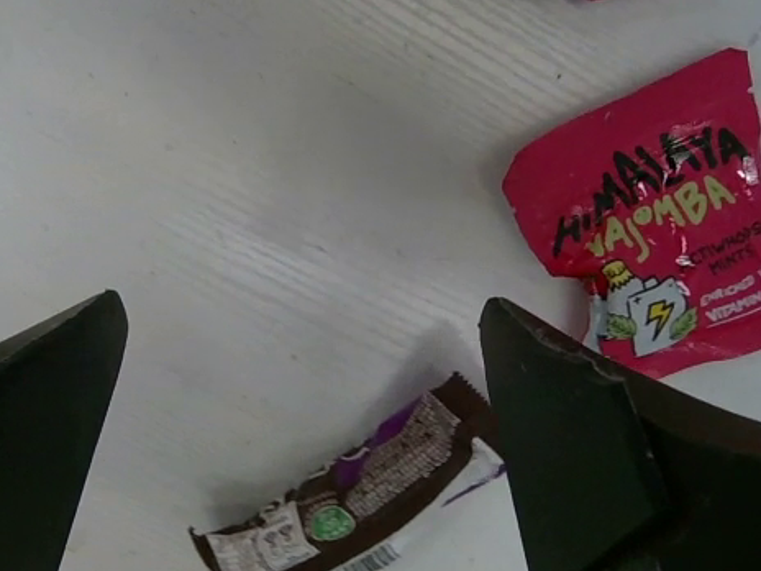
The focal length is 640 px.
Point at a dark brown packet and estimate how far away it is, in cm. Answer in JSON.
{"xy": [337, 529], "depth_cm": 23.0}
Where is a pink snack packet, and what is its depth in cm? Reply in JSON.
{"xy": [643, 200], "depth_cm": 21.4}
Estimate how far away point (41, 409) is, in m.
0.107
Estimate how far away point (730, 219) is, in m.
0.215
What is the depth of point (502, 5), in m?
0.211
